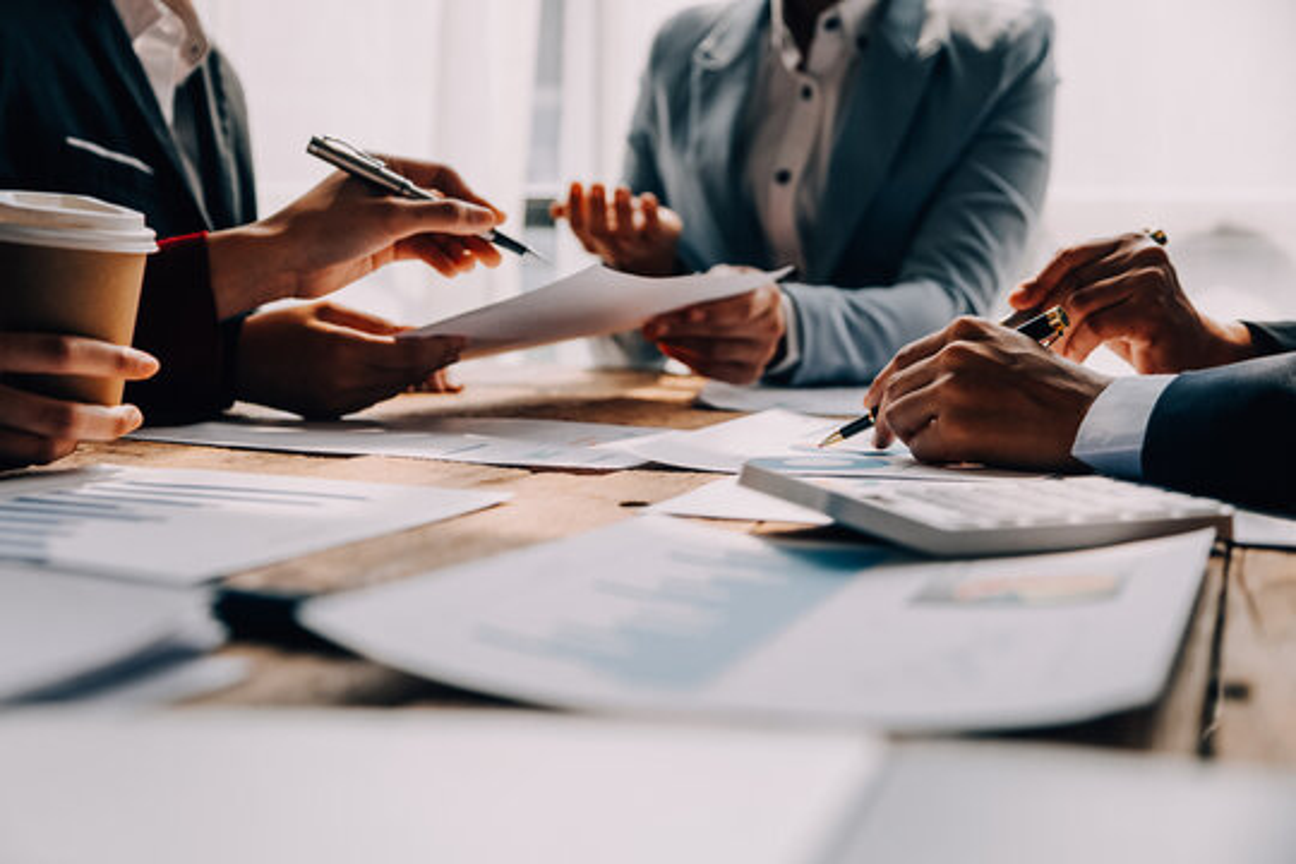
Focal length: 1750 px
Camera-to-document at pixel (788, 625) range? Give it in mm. 563 mm
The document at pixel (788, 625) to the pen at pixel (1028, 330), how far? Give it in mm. 392 mm
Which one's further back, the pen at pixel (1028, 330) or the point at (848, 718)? The pen at pixel (1028, 330)
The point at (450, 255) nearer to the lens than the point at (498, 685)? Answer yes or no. No
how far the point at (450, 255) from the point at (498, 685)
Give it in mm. 585 mm
